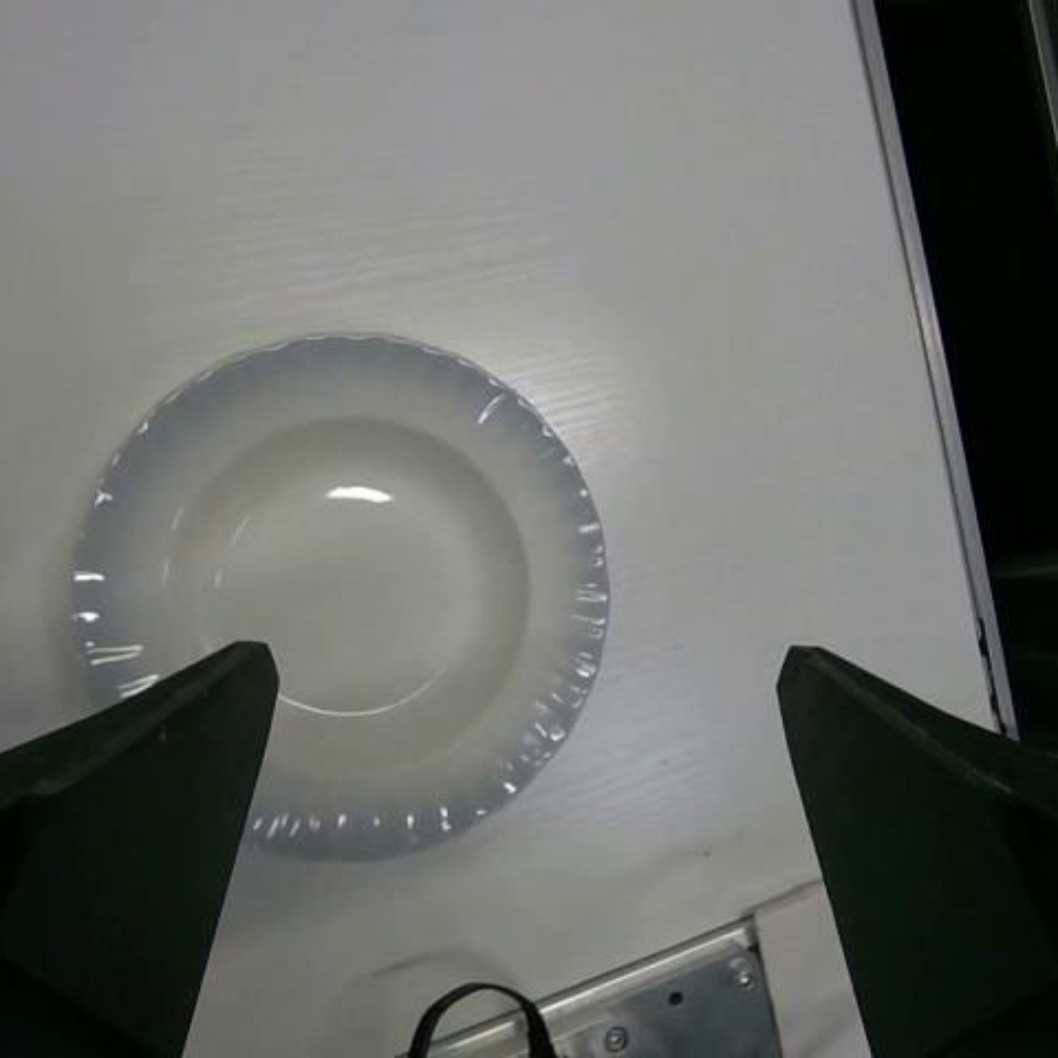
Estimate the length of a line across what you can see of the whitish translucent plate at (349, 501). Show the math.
Physical size ≈ 18.1 cm
Edge pixels: (153, 412), (545, 760)
Size in the image = √((545 − 153)² + (760 − 412)²) = 524 px
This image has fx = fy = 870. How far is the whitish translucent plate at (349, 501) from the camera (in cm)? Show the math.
Distance from the camera = focal length × physical size / size in the image = 870 × 18.1 / 524 = 30.1 cm
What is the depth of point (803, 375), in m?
0.39
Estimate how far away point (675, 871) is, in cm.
36.9
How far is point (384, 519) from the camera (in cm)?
33.2
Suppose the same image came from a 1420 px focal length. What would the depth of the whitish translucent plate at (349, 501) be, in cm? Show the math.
Distance from the camera = focal length × physical size / size in the image = 1420 × 18.1 / 524 = 49.0 cm
